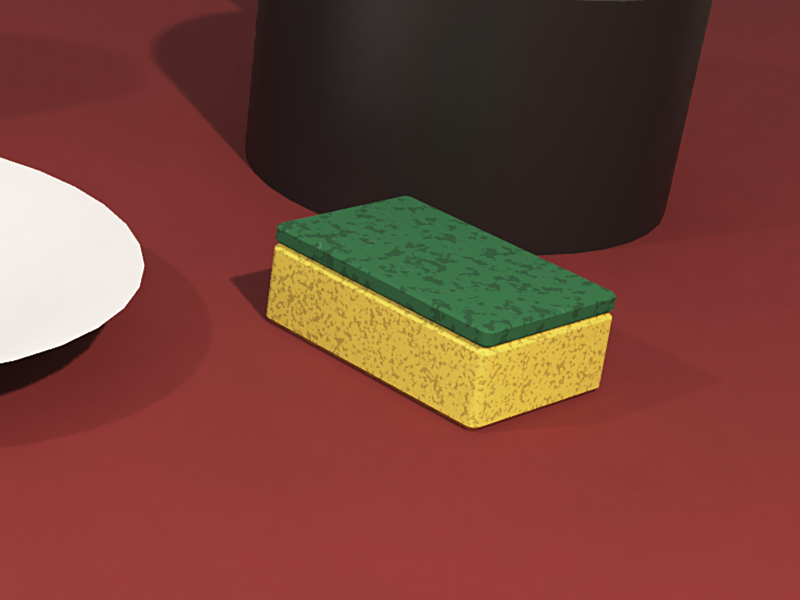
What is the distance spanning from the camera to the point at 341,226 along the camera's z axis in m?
0.70

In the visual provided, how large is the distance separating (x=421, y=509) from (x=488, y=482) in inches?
1.12

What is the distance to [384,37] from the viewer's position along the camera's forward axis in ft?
2.50

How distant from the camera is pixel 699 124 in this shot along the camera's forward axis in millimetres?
966

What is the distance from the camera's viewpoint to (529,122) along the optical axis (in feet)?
2.52

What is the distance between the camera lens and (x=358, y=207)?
0.71 m

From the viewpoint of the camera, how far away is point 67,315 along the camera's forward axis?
0.65m

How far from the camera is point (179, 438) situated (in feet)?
2.03

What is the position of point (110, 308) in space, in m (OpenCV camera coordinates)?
(-0.083, 0.002, 0.637)

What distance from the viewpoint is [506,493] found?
61.6 cm

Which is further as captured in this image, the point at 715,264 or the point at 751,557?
the point at 715,264

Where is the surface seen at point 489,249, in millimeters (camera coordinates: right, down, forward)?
(28, -16, 695)

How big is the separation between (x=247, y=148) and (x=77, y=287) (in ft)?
0.60

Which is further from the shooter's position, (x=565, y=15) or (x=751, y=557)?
(x=565, y=15)

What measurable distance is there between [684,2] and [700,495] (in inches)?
8.69

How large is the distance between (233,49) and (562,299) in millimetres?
350

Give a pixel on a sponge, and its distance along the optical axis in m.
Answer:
(440, 309), 0.646 m

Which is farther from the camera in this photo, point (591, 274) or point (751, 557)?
point (591, 274)
